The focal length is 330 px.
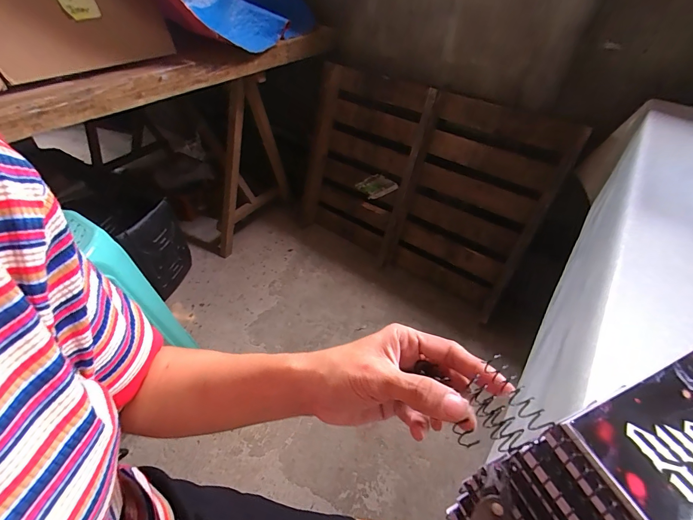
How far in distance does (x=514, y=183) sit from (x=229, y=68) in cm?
99.2

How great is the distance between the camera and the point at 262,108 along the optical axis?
1.386 m

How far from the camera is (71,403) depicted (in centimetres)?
18.0

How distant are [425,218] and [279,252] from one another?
68.1 centimetres

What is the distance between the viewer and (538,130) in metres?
1.027

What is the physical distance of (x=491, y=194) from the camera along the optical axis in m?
1.210

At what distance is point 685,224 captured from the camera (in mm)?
485

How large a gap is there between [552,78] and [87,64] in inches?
49.73

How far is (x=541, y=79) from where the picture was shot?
1043 mm

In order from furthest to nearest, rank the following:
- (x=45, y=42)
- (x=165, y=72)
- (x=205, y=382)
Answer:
(x=165, y=72)
(x=45, y=42)
(x=205, y=382)

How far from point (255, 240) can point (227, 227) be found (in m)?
0.225

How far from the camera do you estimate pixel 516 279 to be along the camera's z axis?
1.208 m

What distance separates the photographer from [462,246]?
4.378 ft

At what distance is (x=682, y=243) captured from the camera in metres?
0.452

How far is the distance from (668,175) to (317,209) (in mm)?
1307

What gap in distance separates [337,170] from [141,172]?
1056 millimetres

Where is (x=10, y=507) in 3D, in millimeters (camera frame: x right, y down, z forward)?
(-152, 112, 152)

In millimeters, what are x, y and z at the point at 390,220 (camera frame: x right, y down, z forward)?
(196, -175, 1482)

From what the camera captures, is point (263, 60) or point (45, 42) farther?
point (263, 60)

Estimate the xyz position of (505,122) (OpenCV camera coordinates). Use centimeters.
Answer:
(51.6, -44.7, 108.5)

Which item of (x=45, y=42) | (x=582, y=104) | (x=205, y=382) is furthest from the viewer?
(x=582, y=104)

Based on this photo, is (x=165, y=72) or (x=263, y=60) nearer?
(x=165, y=72)

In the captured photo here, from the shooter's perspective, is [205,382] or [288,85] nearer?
[205,382]
